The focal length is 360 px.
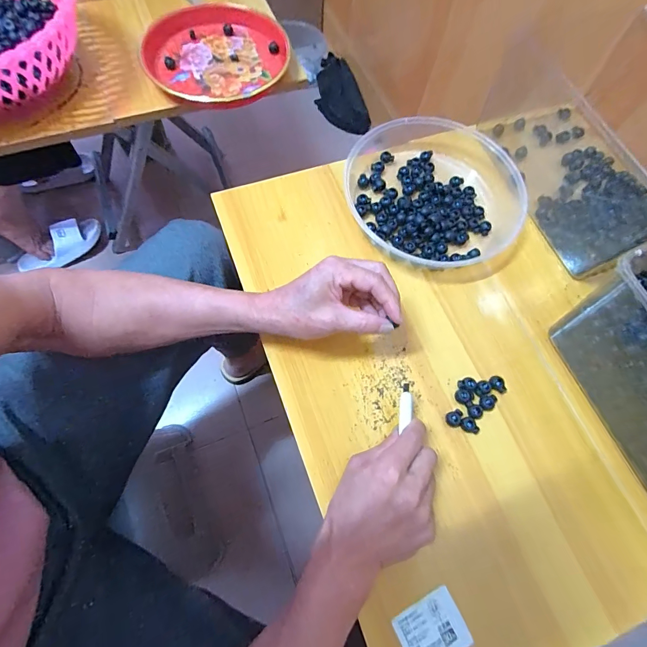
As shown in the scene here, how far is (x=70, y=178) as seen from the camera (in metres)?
1.09

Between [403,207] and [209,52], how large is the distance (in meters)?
0.41

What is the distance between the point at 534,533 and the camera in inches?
14.06

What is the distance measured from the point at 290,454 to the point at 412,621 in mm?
538

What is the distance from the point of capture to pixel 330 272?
33.0 cm

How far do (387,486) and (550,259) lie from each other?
0.37 metres

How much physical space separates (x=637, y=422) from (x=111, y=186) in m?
1.33

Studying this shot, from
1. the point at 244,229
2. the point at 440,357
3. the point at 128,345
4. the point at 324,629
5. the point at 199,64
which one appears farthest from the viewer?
the point at 199,64

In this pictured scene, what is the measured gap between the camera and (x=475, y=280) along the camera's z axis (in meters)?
0.46

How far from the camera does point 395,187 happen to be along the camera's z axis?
19.35 inches

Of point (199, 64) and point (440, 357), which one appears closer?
point (440, 357)

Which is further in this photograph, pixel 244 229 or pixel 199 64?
pixel 199 64

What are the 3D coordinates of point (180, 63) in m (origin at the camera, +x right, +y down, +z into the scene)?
(-0.223, -0.405, 0.567)

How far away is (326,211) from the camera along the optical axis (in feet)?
1.51

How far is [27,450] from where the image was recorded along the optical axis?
0.40 meters

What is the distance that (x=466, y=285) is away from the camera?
1.492 feet

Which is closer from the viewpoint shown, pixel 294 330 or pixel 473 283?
pixel 294 330

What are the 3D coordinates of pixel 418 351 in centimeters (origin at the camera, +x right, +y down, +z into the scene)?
(11.0, 3.2, 42.1)

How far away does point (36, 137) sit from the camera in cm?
50.6

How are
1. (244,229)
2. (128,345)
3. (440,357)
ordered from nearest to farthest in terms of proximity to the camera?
(128,345) < (440,357) < (244,229)

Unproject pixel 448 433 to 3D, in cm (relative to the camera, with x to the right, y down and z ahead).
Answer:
(13.3, 11.8, 38.7)

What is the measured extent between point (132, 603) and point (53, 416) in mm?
229

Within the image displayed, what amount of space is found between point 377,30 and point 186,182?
95.2 centimetres
